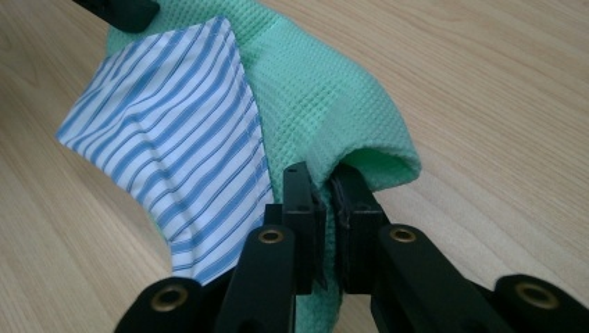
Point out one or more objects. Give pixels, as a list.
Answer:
- striped cloth [174,131]

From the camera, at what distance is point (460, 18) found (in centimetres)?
20.5

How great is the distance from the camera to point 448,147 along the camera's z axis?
16.9 centimetres

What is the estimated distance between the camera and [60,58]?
21.9 centimetres

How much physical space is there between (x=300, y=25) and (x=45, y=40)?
0.639 ft

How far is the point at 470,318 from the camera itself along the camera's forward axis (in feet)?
0.154

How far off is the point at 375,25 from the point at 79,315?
24.4 cm

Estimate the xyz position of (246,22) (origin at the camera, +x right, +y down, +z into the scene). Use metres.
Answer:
(-0.020, -0.062, 0.129)

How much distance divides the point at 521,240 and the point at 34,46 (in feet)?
1.126

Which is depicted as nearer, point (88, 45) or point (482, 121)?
point (482, 121)

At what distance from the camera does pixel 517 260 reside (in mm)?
144

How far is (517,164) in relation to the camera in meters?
0.162

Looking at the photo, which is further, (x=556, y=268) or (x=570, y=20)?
(x=570, y=20)

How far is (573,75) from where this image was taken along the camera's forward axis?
18.1cm

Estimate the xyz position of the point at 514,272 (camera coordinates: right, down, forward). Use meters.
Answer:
(0.104, 0.050, 0.142)

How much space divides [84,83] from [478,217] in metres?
0.259

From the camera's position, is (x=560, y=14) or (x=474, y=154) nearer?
(x=474, y=154)

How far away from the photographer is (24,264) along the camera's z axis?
16.2cm
